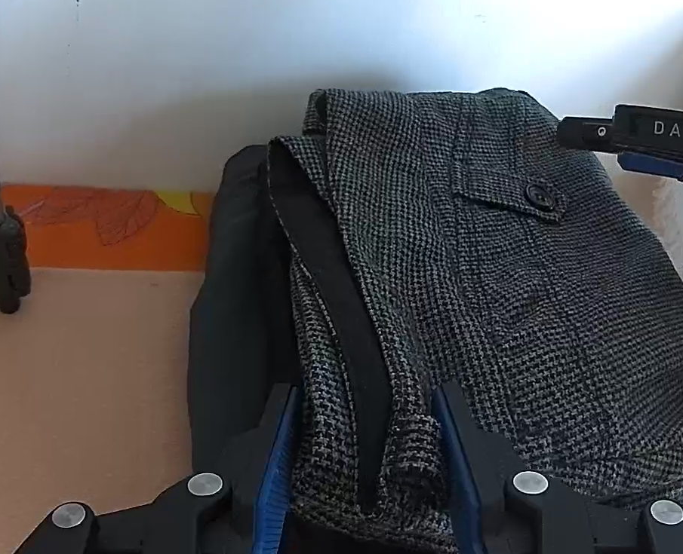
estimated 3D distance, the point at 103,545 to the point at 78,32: 28.3 centimeters
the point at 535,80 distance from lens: 36.7 centimeters
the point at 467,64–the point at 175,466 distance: 34.4 centimeters
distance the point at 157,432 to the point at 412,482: 12.6 centimeters
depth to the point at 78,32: 22.5 centimeters
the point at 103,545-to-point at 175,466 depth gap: 11.4 centimeters
